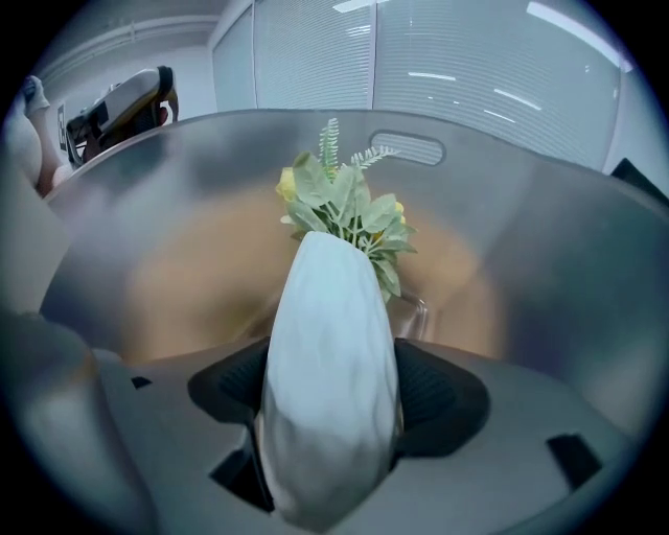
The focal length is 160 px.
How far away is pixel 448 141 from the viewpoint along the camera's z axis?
480 mm

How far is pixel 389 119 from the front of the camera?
56.4cm

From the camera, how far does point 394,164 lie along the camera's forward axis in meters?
0.680

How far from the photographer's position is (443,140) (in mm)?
491

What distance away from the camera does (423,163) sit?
599 mm

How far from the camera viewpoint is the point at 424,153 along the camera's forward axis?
0.571 m
